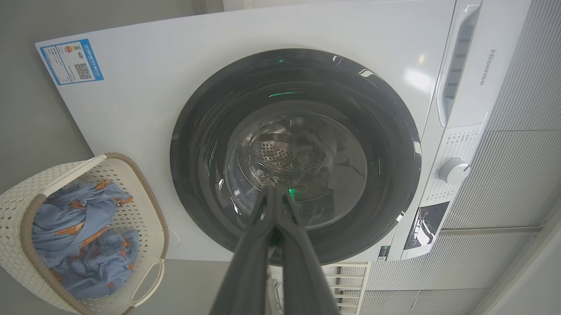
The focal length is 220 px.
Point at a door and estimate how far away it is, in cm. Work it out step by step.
Location: (394, 175)
Endpoints: (172, 137), (419, 170)
Size in pixels = √((419 - 172)² + (170 - 137)²) = 249 px
Physical size ≈ 44.0 cm
Depth = focal length · physical size / size in pixels = 220 · 44.0 / 249 = 38.9 cm
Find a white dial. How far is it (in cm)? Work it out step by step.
Location: (454, 170)
Endpoints: (446, 182), (461, 159)
Size in pixels = √((461 - 446)² + (182 - 159)²) = 27 px
Physical size ≈ 5.1 cm
Depth = focal length · physical size / size in pixels = 220 · 5.1 / 27 = 41.6 cm
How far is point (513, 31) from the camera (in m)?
0.297
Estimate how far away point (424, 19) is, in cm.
29.9
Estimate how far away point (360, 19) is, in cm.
30.5
